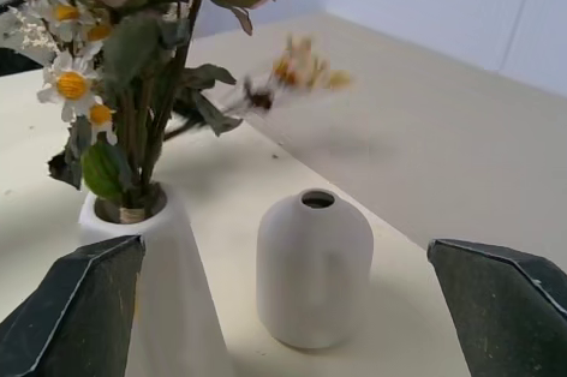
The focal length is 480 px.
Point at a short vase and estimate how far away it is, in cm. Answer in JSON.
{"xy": [315, 267], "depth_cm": 26.4}
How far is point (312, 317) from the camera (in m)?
0.280
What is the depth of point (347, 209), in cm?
26.6
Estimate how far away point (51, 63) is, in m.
0.148
